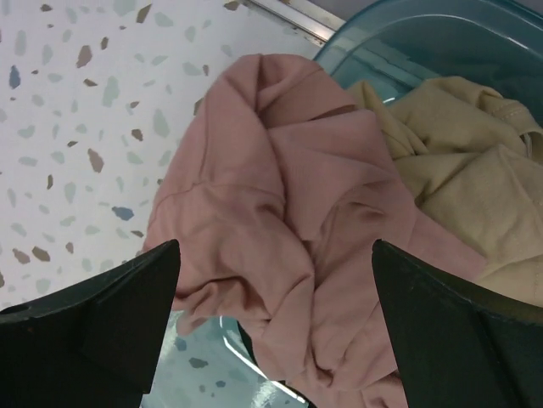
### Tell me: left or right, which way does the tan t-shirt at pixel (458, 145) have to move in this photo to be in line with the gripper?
left

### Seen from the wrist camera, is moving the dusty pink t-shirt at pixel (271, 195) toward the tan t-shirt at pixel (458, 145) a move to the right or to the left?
right

